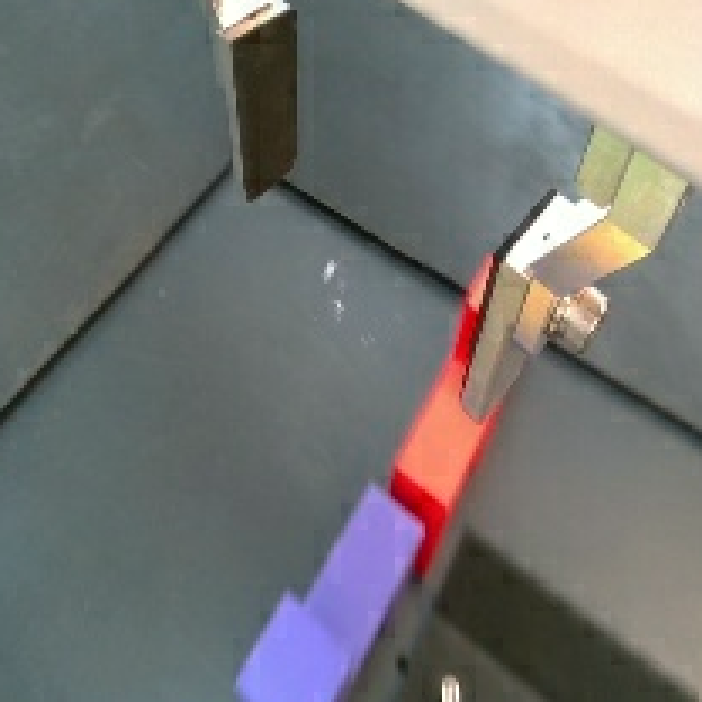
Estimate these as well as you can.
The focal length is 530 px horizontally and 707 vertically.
### Estimate, in the real 3D scene, the distance from the red block located at (440, 450) to the fixture located at (551, 700). Answer in meters. Answer in JSON.
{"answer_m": 0.111}

### camera to the point at (89, 268) distance pls
Answer in meters. Answer in JSON.
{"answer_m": 0.369}

### From the camera, how far is the point at (271, 518), in meters? Answer in JSON.
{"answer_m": 0.312}

